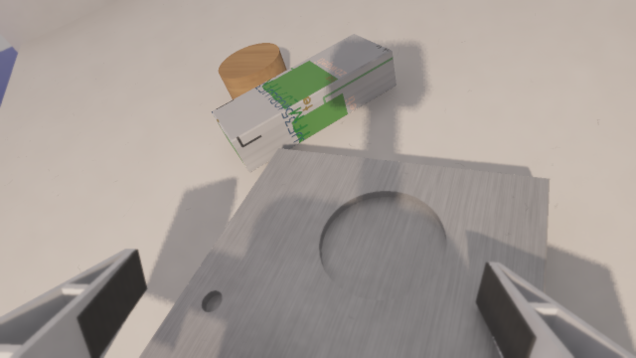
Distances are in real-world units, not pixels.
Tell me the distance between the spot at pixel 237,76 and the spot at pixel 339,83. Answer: 80 millimetres.
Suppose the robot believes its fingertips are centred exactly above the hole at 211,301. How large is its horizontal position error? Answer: 46 millimetres.
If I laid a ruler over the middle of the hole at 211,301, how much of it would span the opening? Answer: 9 millimetres.
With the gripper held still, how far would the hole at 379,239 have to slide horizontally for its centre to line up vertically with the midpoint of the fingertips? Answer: 32 millimetres.
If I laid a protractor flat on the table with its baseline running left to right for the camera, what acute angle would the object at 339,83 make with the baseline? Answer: 30 deg.
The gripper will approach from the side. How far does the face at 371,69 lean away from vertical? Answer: 1 deg.
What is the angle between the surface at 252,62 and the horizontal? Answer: 0 deg.
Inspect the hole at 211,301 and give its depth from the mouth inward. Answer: 4 millimetres.
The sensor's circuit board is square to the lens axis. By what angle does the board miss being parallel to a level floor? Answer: 46 deg.
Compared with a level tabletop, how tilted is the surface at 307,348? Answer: 0 deg.
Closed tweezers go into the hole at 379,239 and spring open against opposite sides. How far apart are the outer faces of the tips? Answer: 48 millimetres.
